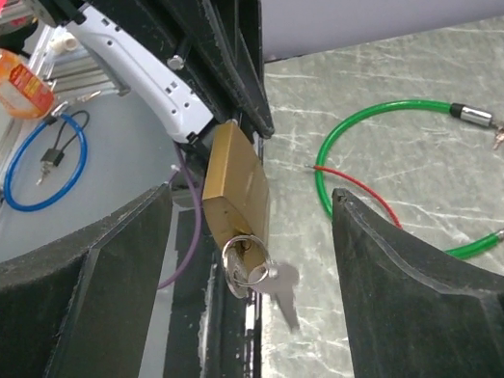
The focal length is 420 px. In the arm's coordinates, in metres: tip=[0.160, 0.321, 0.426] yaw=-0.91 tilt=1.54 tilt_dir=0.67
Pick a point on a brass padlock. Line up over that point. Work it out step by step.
Brass padlock: pixel (235, 187)
Where the gripper would land: (261, 219)
Offset right in the image ≈ -0.006 m
Offset up in the image ≈ 0.009 m
Image right, in the arm's axes = (cos(yaw), sin(yaw)) = (cos(-0.91), sin(-0.91)) = (0.614, -0.790)
Image up, in the arm's axes = (-sin(yaw), cos(yaw)) = (0.790, 0.614)
Move = offset right * image right + offset up * image up = -0.006 * (0.614, -0.790) + 0.009 * (0.790, 0.614) = (0.003, 0.010) m
Target = tip + move = (0.160, 0.321) + (0.003, 0.010) = (0.163, 0.331) m
Length of the move = sqrt(0.003^2 + 0.010^2) = 0.010 m
Lined up before moving (within 0.02 m)? 0.010 < 0.02, so yes
